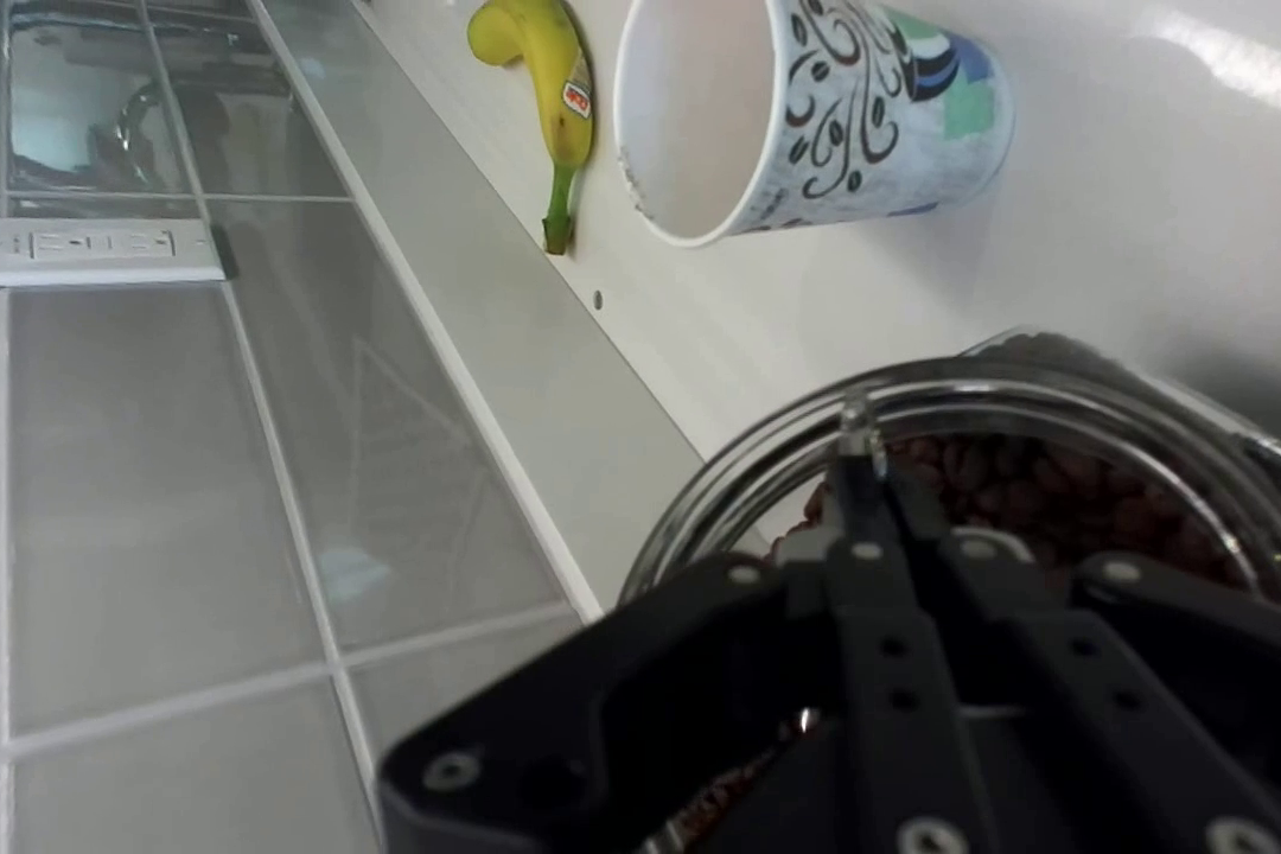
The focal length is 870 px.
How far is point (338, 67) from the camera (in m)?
0.82
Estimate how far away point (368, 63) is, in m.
0.84
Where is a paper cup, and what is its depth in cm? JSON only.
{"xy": [811, 110], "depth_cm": 23.4}
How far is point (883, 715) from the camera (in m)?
0.09
